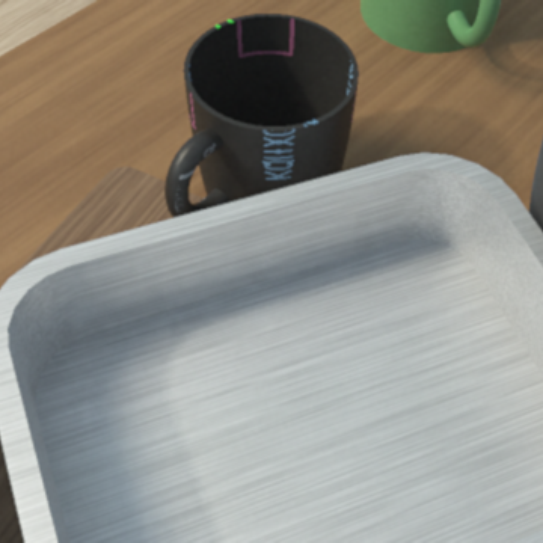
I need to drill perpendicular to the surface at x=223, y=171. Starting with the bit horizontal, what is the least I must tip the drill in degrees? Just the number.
4
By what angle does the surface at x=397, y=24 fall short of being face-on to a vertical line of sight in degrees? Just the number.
90
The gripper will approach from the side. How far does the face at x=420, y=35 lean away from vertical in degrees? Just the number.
0
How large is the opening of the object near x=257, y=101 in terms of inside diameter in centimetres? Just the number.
7.0
